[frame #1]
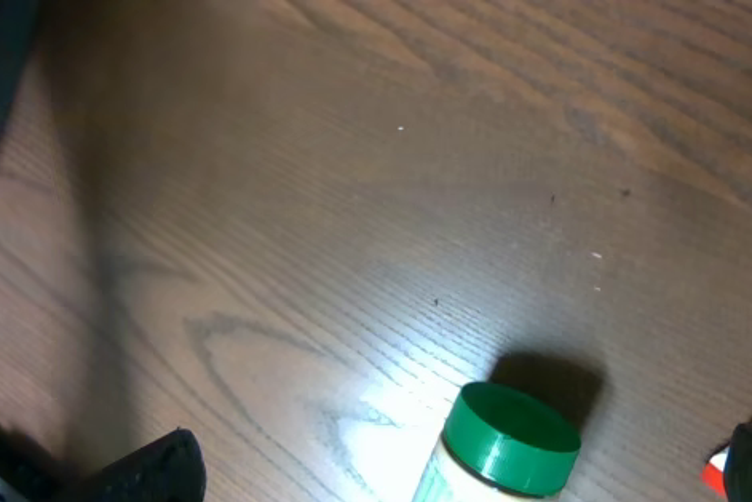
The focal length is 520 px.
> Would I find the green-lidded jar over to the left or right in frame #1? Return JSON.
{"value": "right"}
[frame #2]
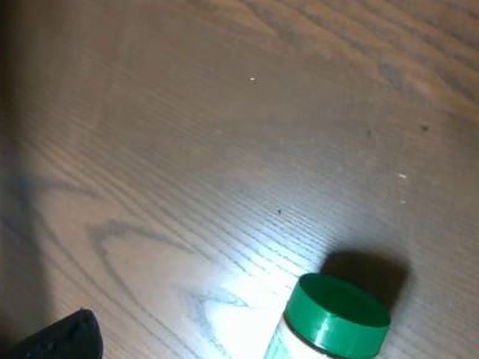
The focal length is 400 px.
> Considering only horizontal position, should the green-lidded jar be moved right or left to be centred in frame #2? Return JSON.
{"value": "left"}
